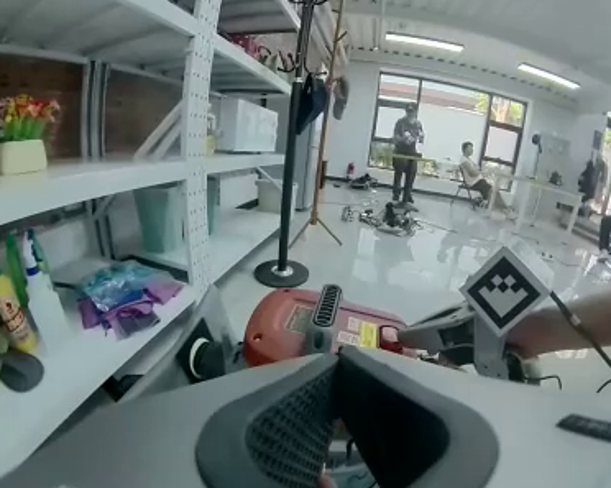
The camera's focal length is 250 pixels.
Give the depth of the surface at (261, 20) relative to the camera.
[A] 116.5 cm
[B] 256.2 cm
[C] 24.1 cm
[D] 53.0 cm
[A] 116.5 cm
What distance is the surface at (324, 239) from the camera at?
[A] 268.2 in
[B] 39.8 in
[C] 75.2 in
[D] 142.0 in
[C] 75.2 in
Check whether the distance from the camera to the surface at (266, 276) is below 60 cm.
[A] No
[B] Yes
[A] No
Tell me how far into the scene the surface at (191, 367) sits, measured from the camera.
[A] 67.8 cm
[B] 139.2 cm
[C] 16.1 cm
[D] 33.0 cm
[D] 33.0 cm
